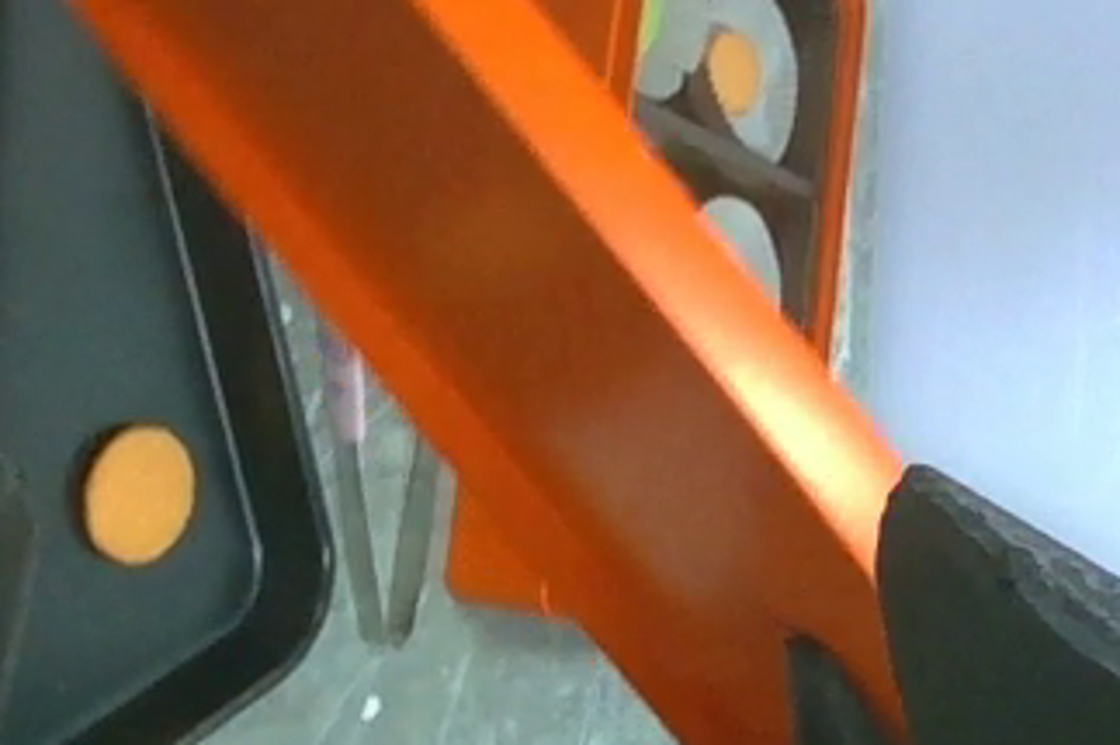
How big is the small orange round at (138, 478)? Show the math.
Real span ≈ 4.5 cm
Edges: (138, 424), (138, 563)
Span in pixels = 563 - 424 = 139 px
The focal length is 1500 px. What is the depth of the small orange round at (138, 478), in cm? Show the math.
Distance = focal length · real span / span in pixels = 1500 · 4.5 / 139 = 48.6 cm
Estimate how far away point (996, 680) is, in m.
0.111
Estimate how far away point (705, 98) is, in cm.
71.3
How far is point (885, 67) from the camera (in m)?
0.923
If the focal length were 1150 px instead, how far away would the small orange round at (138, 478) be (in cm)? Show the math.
Distance = focal length · real span / span in pixels = 1150 · 4.5 / 139 = 37.2 cm
